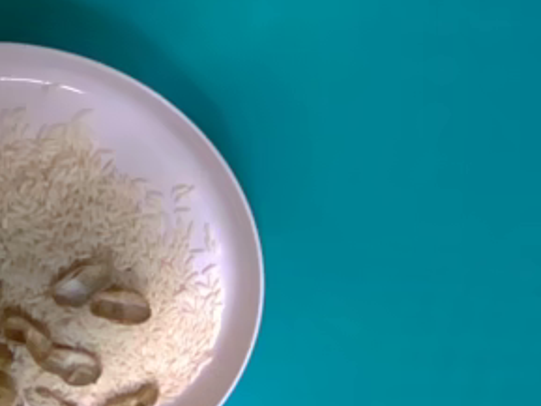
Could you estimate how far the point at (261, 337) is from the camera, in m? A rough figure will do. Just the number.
0.26
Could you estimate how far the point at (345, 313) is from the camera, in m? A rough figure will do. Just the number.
0.27
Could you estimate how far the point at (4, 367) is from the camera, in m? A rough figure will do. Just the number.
0.22
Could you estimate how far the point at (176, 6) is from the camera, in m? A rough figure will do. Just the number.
0.21
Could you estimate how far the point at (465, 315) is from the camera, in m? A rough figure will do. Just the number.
0.29
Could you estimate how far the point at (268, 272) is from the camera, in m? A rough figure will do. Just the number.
0.25
